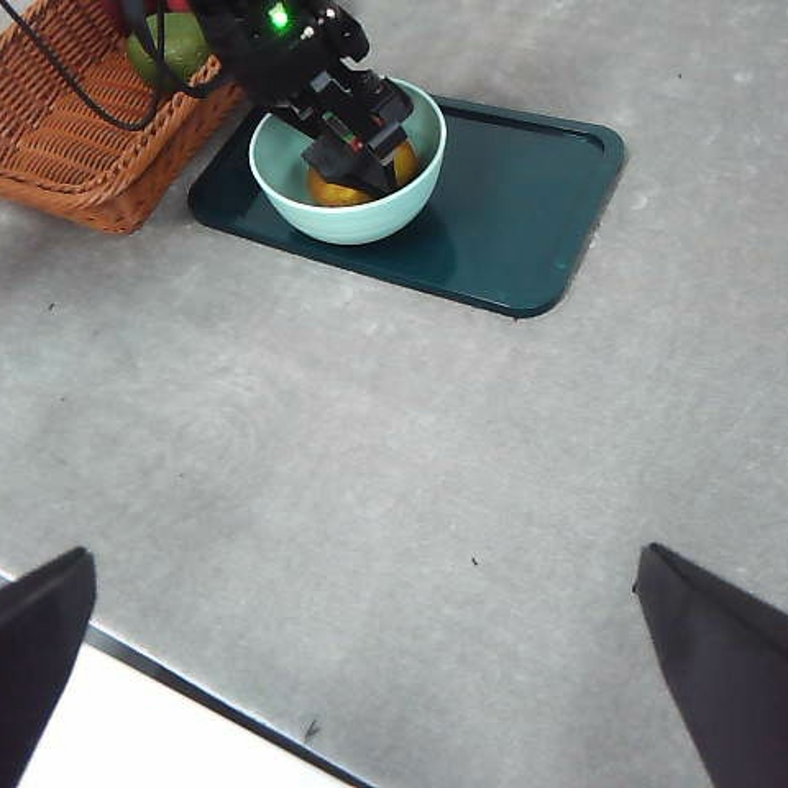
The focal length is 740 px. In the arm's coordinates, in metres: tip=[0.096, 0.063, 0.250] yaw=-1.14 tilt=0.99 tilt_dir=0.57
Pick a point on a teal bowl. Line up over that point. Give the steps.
Teal bowl: at (319, 215)
Where the gripper would land: (470, 774)
Offset right in the image ≈ -0.062 m
Offset up in the image ≈ 0.277 m
Image right, in the arm's axes = (cos(yaw), sin(yaw)) = (cos(-1.14), sin(-1.14)) = (0.418, -0.909)
Image up, in the arm's axes = (-sin(yaw), cos(yaw)) = (0.909, 0.418)
Move = offset right × image right + offset up × image up = -0.062 × (0.418, -0.909) + 0.277 × (0.909, 0.418) = (0.226, 0.172) m
Target = tip + move = (0.096, 0.063) + (0.226, 0.172) = (0.322, 0.235) m
Length of the move = √(0.226² + 0.172²) = 0.284 m
Lined up before moving (within 0.02 m)? 0.284 ≥ 0.02, so no
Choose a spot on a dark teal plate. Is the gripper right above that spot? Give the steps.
Dark teal plate: at (519, 215)
Where the gripper would land: (470, 774)
Offset right in the image ≈ 0.053 m
Offset up in the image ≈ 0.315 m
Image right, in the arm's axes = (cos(yaw), sin(yaw)) = (cos(-1.14), sin(-1.14)) = (0.418, -0.909)
Image up, in the arm's axes = (-sin(yaw), cos(yaw)) = (0.909, 0.418)
Move = offset right × image right + offset up × image up = 0.053 × (0.418, -0.909) + 0.315 × (0.909, 0.418) = (0.308, 0.083) m
Target = tip + move = (0.096, 0.063) + (0.308, 0.083) = (0.404, 0.146) m
Length of the move = √(0.308² + 0.083²) = 0.319 m
Lined up (within 0.02 m)? 0.319 ≥ 0.02, so no
